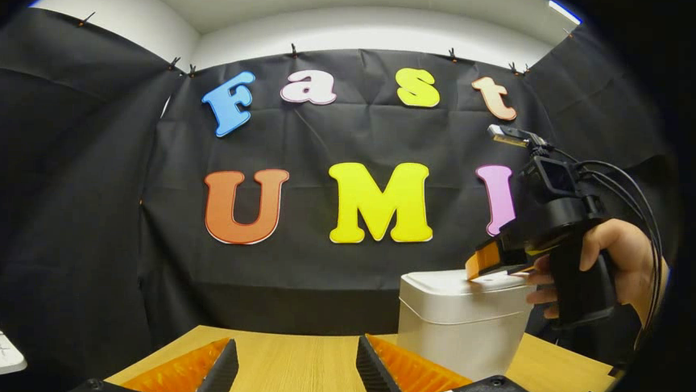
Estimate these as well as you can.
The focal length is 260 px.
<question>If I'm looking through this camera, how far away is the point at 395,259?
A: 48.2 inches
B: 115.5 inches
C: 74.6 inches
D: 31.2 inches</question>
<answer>D: 31.2 inches</answer>
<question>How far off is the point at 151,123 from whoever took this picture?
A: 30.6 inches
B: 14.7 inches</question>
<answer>A: 30.6 inches</answer>
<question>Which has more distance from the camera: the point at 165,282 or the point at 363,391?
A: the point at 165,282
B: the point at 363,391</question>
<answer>A: the point at 165,282</answer>
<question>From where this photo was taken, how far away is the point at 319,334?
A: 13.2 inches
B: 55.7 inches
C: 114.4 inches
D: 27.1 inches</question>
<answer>D: 27.1 inches</answer>
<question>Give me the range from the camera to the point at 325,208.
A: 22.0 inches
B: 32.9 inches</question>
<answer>B: 32.9 inches</answer>
